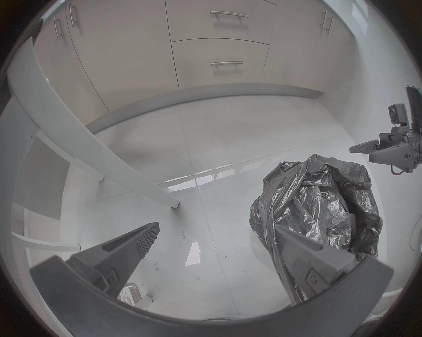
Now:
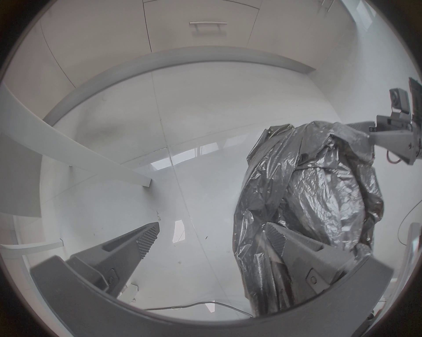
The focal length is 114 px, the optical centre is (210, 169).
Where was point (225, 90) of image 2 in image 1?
[243, 124]
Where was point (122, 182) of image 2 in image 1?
[152, 202]
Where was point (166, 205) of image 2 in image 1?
[191, 225]
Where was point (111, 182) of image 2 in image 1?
[141, 201]
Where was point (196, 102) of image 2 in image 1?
[218, 135]
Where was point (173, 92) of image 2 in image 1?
[198, 125]
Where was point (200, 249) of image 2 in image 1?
[219, 267]
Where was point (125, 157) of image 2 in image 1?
[155, 180]
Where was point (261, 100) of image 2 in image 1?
[275, 131]
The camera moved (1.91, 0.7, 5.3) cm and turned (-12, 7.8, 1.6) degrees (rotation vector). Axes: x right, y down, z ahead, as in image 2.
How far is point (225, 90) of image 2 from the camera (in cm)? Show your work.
Same point in image 1: (243, 124)
Lens distortion: too large to triangulate
Estimated depth ≈ 42.3 cm
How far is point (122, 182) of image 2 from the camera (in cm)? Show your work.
Same point in image 1: (152, 202)
Lens distortion: too large to triangulate
Estimated depth ≈ 28.3 cm
